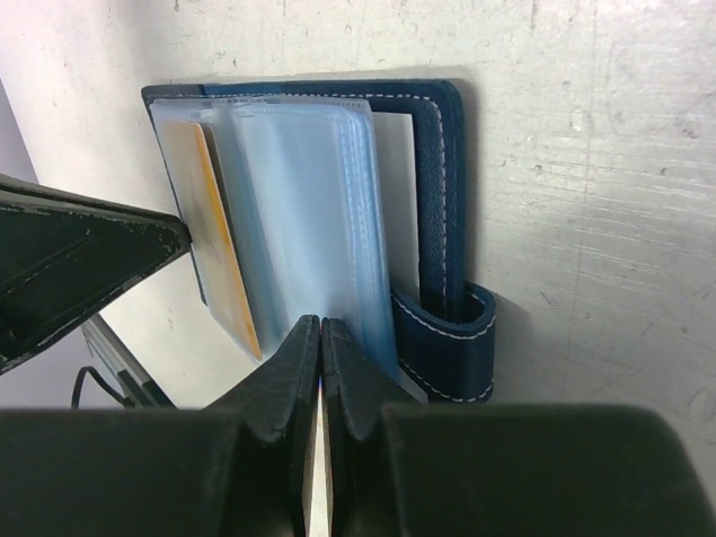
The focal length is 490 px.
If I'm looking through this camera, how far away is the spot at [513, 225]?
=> 97 mm
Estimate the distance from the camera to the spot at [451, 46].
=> 93 mm
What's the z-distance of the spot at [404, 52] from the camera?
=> 102 mm
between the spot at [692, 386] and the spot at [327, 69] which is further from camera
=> the spot at [327, 69]
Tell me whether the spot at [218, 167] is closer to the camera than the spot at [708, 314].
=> no
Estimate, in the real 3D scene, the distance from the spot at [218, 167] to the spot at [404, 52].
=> 81 mm
